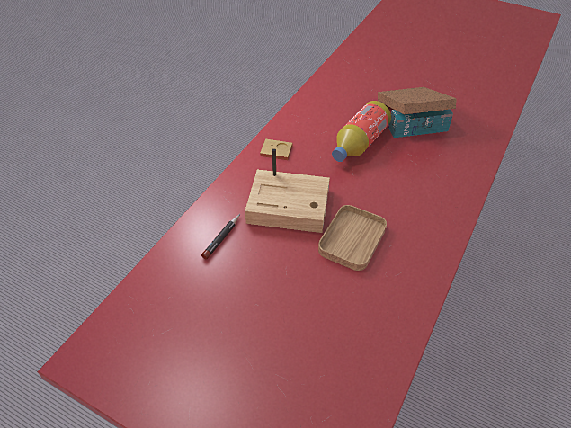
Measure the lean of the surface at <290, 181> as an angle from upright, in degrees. Approximately 90°.
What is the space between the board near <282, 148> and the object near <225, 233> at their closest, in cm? Approximately 18.1 cm.
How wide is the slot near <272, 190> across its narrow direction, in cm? Approximately 3.0 cm.
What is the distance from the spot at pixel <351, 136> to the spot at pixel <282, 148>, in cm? Approximately 15.8 cm.
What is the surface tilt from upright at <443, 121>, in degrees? Approximately 0°.
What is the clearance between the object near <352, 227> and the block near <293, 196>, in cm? Approximately 0.9 cm.
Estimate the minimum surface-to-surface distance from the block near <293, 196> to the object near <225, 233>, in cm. Approximately 1.4 cm.
